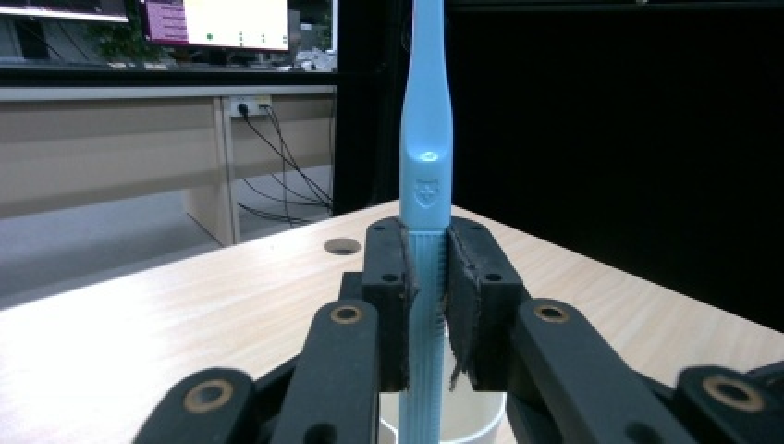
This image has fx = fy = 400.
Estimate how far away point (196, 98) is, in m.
1.33
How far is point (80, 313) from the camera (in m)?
0.36
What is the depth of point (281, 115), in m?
1.56
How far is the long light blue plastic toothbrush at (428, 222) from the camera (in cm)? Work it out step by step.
True size ≈ 1.1 cm
Opposite edges: (404, 222), (448, 222)
Size in pixels = 448 − 404 = 44 px
Distance from the camera = focal length × true size ÷ size in pixels = 400 × 1.1 ÷ 44 = 10.0 cm
